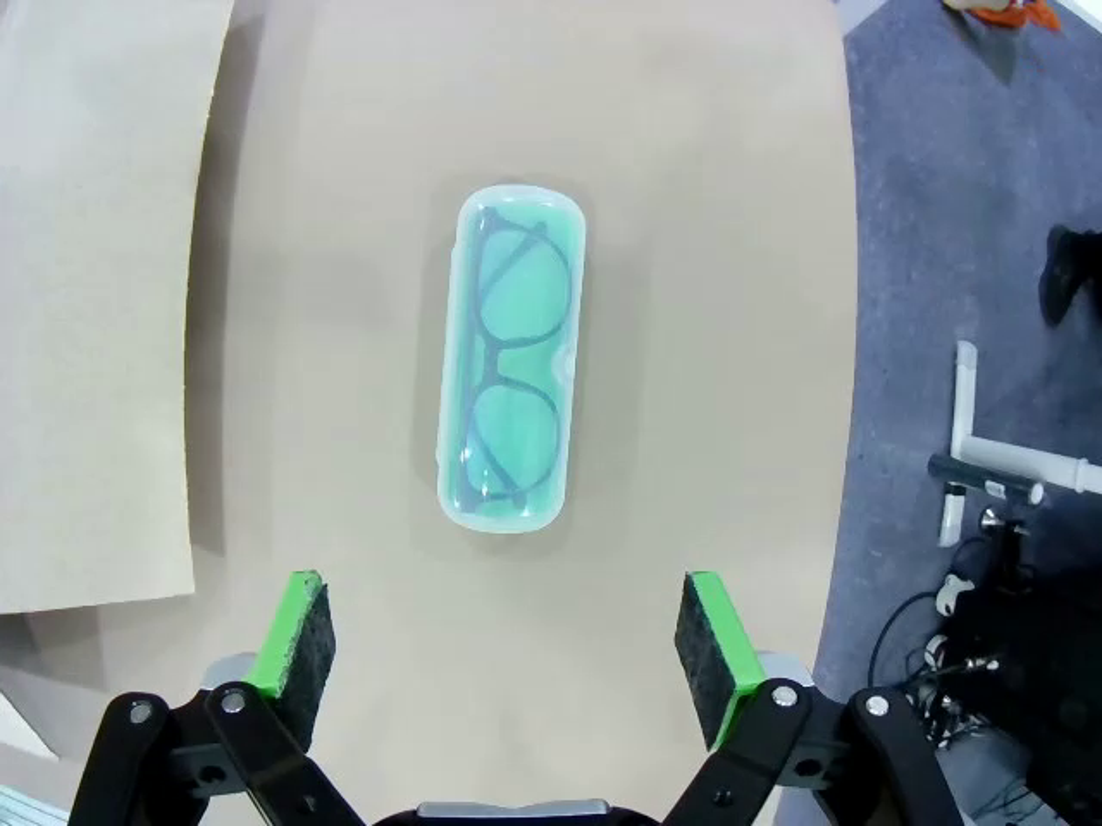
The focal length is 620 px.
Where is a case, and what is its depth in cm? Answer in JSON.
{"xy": [513, 358], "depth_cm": 28.0}
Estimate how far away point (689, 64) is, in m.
0.30
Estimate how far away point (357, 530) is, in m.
0.30
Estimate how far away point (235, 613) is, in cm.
30.3
